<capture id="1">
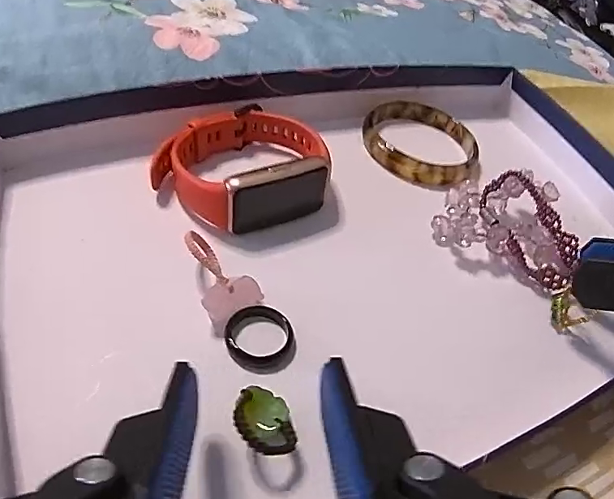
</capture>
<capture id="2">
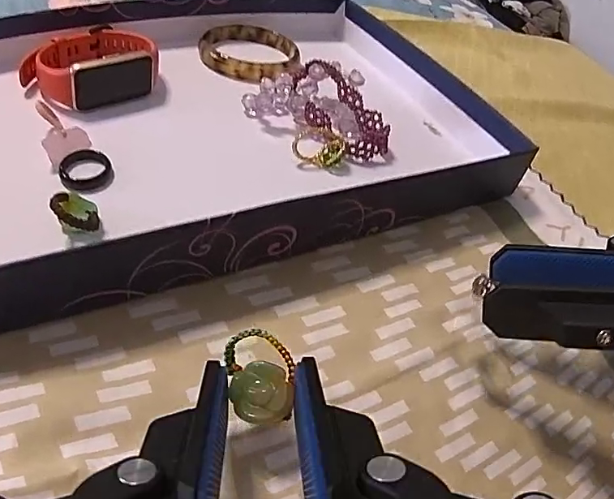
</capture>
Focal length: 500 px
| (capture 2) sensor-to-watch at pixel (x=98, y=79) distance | 20.9 centimeters |
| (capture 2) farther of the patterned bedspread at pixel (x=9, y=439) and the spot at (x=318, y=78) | the spot at (x=318, y=78) |
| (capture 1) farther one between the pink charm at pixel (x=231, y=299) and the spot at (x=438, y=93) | the spot at (x=438, y=93) |
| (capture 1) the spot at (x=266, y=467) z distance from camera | 13.3 centimeters |
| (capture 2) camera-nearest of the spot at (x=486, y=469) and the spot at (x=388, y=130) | the spot at (x=486, y=469) |
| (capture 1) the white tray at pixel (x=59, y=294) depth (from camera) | 16.0 centimeters |
